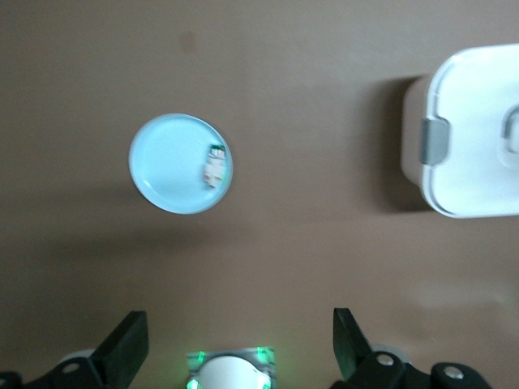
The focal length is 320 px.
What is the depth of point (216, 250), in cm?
64.4
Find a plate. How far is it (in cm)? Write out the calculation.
Position in the image: (170, 150)
Endpoints: (129, 163), (232, 163)
Size in pixels = 232 - 129 = 103 px
True size ≈ 19.1 cm
Distance = focal length × true size / size in pixels = 320 × 19.1 / 103 = 59.3 cm
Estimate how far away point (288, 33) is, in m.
0.54
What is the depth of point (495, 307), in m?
0.69
